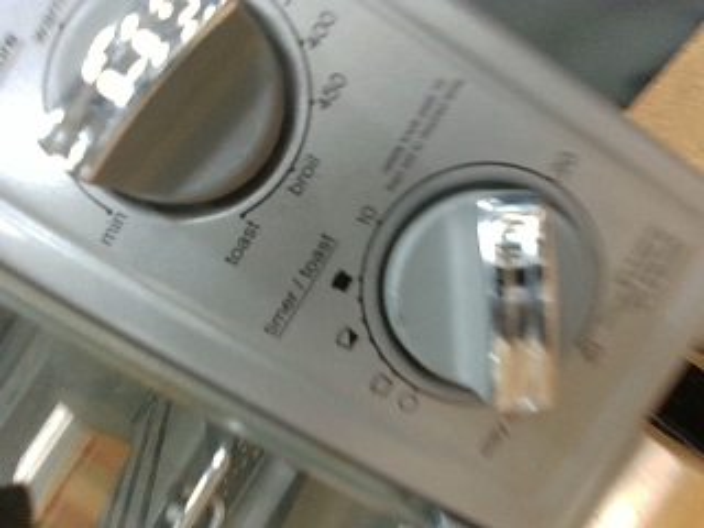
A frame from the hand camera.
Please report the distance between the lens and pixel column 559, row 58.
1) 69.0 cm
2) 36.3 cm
2
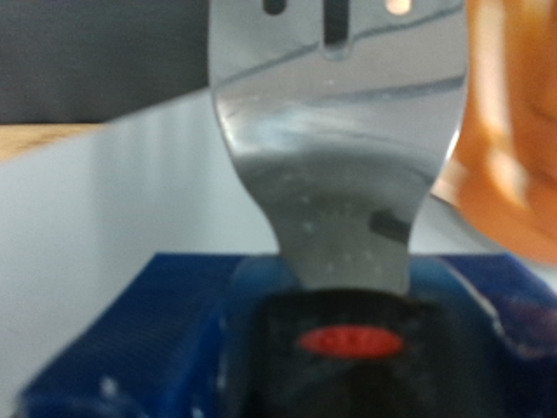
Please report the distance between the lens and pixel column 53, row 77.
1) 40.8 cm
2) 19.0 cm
1
